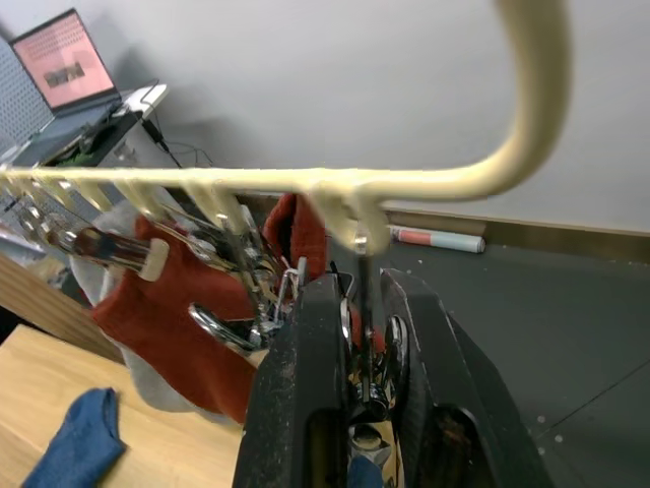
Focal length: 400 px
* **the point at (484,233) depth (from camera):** 122 cm
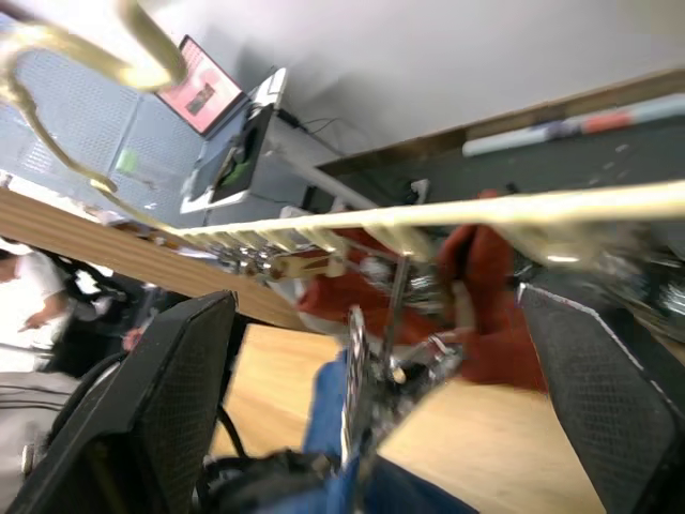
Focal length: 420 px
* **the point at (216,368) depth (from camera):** 9 cm
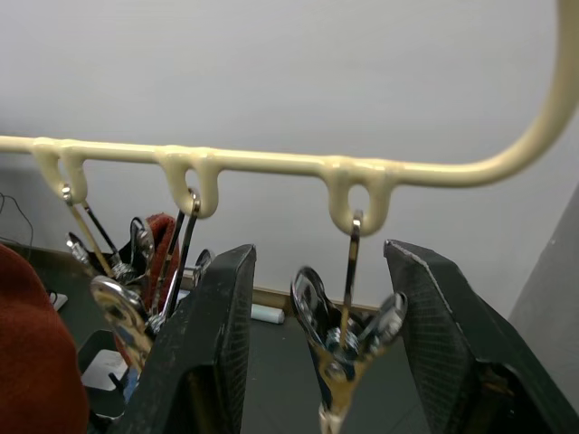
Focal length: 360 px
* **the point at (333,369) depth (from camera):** 10 cm
